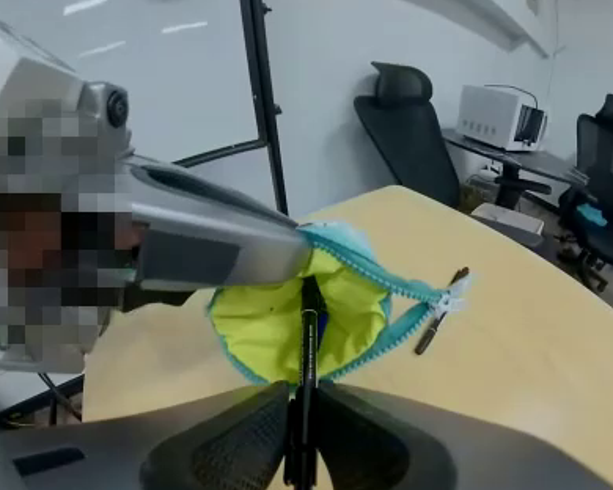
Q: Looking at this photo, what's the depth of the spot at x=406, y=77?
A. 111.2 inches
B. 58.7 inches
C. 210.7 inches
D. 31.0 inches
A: D
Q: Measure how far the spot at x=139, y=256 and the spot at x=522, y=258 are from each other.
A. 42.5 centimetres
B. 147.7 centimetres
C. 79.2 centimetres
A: A
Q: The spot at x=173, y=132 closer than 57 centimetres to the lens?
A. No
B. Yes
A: B
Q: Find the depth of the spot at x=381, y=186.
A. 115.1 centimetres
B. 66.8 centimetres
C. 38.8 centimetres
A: A
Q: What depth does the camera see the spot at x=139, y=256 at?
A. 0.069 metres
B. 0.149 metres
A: A
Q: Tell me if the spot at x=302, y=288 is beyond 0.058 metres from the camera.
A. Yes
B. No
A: A
